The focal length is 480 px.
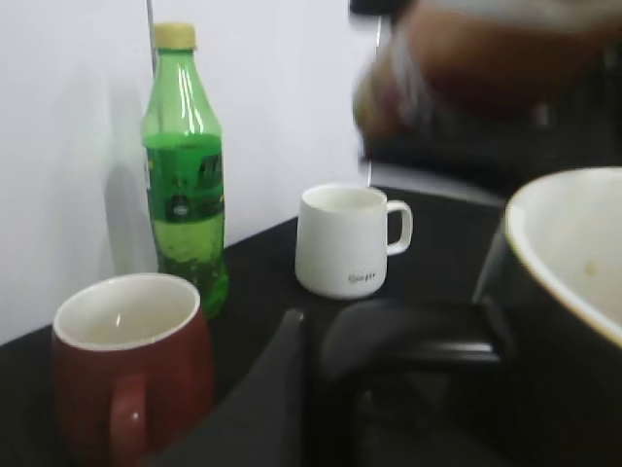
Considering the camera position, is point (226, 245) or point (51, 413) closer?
point (51, 413)

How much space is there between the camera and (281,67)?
593 millimetres

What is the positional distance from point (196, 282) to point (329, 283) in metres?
0.13

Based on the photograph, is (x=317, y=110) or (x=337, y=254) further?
(x=317, y=110)

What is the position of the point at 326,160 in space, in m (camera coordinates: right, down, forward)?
(0.023, -0.087, 0.723)

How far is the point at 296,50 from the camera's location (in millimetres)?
612

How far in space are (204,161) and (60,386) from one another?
7.20 inches

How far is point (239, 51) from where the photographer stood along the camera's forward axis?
53.0 centimetres

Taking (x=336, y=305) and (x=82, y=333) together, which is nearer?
(x=82, y=333)

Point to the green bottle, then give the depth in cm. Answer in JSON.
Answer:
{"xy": [184, 164], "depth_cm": 36.2}

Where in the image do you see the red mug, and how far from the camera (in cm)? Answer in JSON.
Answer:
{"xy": [131, 354], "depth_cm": 24.7}

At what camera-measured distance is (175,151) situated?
0.36 m

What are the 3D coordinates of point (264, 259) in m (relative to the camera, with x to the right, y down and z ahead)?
(-0.053, 0.047, 0.542)

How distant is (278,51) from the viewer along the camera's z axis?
58.3 cm

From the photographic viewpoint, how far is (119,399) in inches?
9.33

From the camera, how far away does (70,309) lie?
0.28m

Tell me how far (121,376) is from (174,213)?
153 mm

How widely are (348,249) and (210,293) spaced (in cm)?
13.2

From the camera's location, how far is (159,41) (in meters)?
0.35
